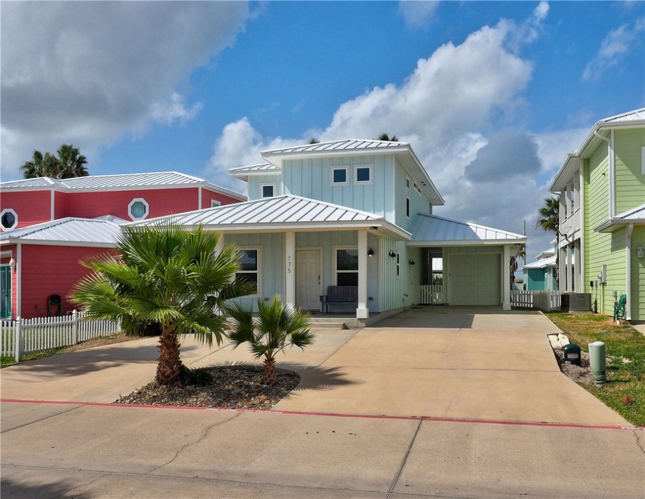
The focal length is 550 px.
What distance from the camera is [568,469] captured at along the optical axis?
5375 mm

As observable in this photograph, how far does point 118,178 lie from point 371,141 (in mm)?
16346

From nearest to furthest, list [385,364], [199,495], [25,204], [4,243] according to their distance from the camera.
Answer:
[199,495], [385,364], [4,243], [25,204]

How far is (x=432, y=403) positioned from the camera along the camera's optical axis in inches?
311

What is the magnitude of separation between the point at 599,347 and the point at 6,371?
11.0 m

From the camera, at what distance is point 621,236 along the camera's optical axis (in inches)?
675

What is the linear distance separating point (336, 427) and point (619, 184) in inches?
592

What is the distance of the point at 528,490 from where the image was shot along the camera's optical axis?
16.2ft

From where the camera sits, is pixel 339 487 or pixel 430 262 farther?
pixel 430 262

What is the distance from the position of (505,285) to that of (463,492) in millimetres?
17518

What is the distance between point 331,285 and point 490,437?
1176 centimetres

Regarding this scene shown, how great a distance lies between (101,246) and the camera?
2159 cm

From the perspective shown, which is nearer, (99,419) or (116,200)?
(99,419)

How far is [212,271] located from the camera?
882 centimetres

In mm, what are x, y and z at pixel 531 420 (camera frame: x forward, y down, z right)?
(7035, 2174, 2649)

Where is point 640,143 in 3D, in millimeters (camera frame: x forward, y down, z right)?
(17781, -3389, 10219)

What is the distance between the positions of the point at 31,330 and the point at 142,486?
903cm

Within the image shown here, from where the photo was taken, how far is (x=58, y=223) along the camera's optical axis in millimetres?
22891

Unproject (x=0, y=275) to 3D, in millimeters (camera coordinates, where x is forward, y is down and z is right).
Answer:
(20984, 972, -12207)

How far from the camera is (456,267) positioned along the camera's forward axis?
24.9 metres

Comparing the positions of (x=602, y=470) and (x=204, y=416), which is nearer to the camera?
(x=602, y=470)

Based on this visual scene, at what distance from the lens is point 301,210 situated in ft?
55.0

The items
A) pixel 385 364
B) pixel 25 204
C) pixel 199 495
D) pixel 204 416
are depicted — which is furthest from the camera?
pixel 25 204
